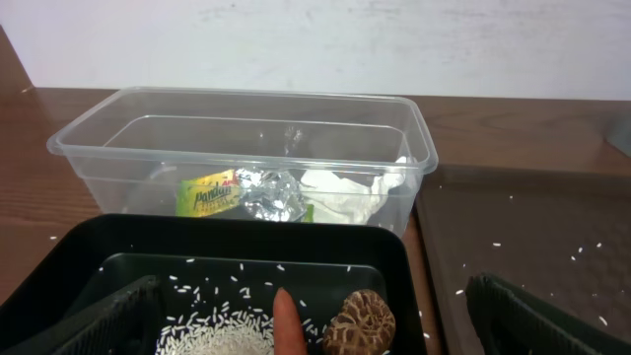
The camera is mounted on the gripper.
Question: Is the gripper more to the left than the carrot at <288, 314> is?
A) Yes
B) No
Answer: B)

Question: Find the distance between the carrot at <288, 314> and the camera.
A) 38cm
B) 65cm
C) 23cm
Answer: C)

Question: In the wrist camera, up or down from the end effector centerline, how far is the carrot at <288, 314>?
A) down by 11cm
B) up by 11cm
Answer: A)

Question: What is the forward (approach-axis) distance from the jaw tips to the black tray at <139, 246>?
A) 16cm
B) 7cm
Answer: A)

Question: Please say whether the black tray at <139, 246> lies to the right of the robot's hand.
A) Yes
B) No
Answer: B)

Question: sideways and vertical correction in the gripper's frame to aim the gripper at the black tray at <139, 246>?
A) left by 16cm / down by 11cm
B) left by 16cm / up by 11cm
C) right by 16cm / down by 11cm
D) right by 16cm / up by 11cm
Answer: A)

